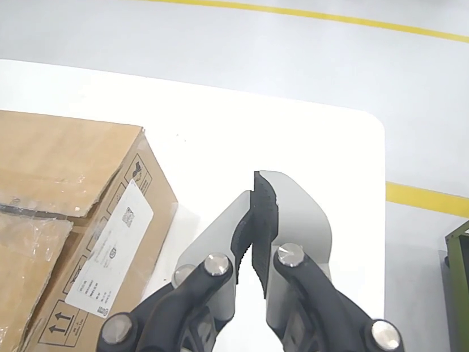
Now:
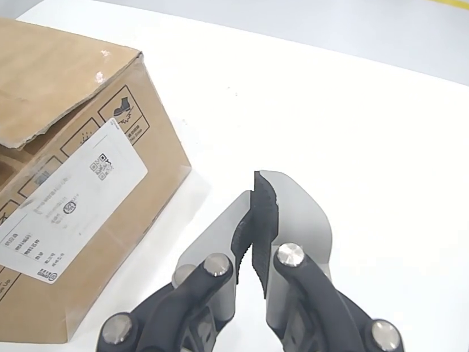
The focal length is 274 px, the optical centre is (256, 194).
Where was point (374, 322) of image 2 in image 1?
on the gripper
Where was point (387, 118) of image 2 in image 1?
[307, 145]
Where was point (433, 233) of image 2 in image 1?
[350, 227]
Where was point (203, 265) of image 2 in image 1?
on the gripper
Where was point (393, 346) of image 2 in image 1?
on the gripper
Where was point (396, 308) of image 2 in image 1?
hidden
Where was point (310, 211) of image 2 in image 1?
moved
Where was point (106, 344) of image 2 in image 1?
on the gripper
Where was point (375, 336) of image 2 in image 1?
on the gripper
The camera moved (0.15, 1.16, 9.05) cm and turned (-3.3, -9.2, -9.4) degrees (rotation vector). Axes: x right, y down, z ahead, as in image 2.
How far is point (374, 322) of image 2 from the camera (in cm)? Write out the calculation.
In image 1: it moves with the camera, so can't triangulate
Estimated depth ≈ 7.1 cm
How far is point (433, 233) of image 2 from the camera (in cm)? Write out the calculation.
In image 1: (350, 227)
Lens distortion: too large to triangulate
Estimated depth ≈ 28.9 cm
